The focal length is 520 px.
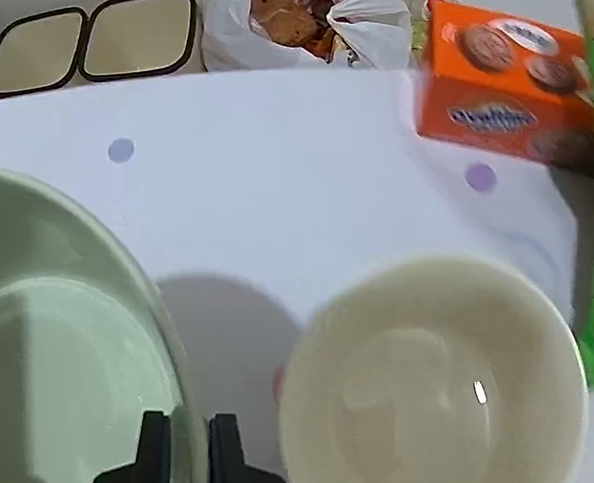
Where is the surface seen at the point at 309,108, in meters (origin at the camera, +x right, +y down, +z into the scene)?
(0.008, -0.072, 0.277)

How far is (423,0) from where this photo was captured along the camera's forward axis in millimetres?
926

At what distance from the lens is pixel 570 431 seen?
0.165 metres

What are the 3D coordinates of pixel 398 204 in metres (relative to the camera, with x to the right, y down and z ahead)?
(0.051, -0.019, 0.256)

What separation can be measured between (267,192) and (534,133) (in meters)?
0.140

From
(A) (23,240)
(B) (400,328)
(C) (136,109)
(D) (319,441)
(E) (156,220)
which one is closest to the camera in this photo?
(A) (23,240)

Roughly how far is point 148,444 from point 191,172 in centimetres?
19.1

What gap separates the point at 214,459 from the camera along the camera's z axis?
93 mm

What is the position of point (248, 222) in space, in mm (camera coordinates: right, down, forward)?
(-24, -9, 257)

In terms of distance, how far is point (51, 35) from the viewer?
3.015 ft

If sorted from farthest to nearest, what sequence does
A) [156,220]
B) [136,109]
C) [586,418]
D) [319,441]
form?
1. [136,109]
2. [156,220]
3. [319,441]
4. [586,418]

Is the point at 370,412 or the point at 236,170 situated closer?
the point at 370,412

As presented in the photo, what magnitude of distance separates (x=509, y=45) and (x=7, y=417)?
255 millimetres

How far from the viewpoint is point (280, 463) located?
21.9 centimetres

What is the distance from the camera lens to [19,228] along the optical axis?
0.119 m

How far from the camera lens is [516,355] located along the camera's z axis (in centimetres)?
20.0

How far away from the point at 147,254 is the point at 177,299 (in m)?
0.029

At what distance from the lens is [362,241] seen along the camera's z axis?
0.822ft

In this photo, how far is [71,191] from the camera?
270 mm

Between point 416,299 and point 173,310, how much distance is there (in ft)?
0.379

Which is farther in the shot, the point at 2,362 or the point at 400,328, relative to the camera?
the point at 400,328

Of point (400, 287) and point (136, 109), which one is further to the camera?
point (136, 109)

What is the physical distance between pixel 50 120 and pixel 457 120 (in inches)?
9.22
